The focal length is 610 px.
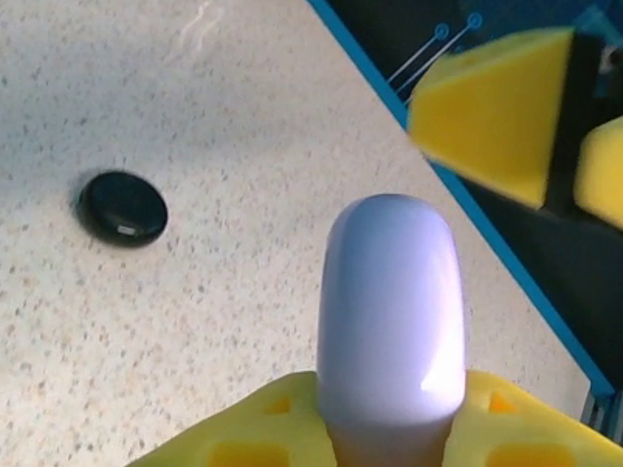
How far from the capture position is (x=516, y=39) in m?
0.183

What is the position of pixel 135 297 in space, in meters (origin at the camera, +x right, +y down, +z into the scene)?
(-0.095, 0.034, 0.344)

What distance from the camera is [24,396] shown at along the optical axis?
0.924ft

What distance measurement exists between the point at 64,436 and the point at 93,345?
0.152 ft

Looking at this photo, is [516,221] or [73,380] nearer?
[73,380]

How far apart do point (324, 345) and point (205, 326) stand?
0.962 feet

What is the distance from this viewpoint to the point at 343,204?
1.723ft

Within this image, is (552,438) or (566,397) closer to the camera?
(552,438)

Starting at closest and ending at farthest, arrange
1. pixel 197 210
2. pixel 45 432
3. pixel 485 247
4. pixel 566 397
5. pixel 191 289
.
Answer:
1. pixel 45 432
2. pixel 191 289
3. pixel 197 210
4. pixel 566 397
5. pixel 485 247

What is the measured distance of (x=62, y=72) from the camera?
40.0 cm

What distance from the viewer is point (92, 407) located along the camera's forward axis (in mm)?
297

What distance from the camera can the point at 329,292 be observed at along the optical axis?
8.1cm

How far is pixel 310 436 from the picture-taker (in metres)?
0.074

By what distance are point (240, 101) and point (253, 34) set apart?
113mm

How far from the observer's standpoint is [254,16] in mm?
612

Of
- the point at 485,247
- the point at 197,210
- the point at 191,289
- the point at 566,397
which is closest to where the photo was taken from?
the point at 191,289

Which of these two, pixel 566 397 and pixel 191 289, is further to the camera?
pixel 566 397

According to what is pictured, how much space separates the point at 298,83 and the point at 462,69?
17.31 inches

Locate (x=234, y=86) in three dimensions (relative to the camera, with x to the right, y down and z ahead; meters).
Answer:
(-0.065, -0.126, 0.520)

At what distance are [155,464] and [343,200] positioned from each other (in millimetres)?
463

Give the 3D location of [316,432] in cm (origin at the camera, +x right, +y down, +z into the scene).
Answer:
(0.1, 2.4, 7.5)

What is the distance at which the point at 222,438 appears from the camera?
0.075 metres

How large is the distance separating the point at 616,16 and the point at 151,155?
0.504m
